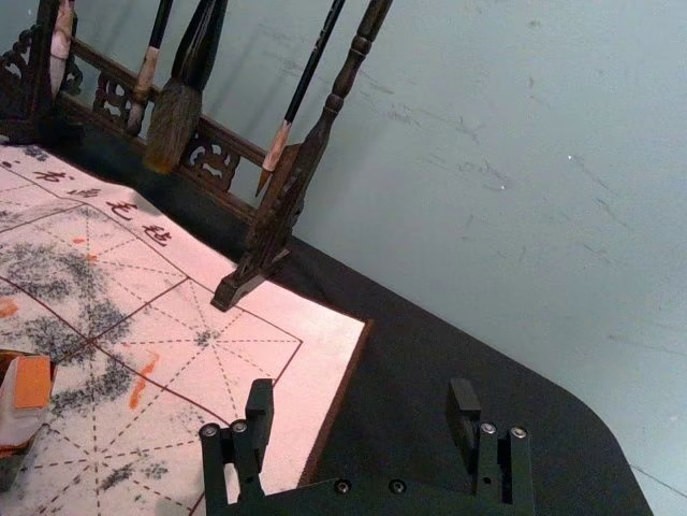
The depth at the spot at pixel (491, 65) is 374 mm.
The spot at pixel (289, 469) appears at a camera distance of 225 mm.
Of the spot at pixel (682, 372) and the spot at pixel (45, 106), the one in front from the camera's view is the spot at pixel (45, 106).
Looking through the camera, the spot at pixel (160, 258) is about 321 mm away.
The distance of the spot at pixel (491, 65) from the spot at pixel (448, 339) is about 260 mm.
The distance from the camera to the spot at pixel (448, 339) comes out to 426 mm.
